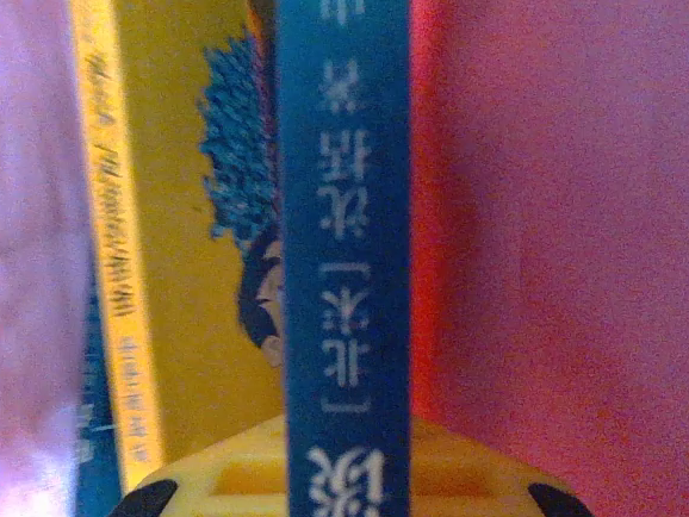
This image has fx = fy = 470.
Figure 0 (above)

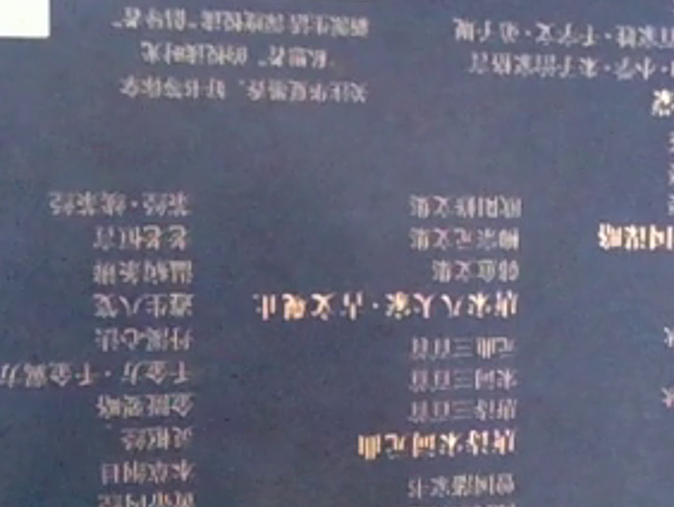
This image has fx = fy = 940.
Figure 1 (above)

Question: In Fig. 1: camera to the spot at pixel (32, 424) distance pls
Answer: 9.3 cm

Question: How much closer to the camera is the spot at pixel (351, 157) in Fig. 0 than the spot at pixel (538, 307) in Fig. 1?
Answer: 5.5 cm

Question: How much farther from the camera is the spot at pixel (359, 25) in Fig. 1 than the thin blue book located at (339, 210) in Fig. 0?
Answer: 5.3 cm

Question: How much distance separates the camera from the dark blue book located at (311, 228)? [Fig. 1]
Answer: 9.7 cm

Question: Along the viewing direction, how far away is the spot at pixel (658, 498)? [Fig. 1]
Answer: 10.1 cm

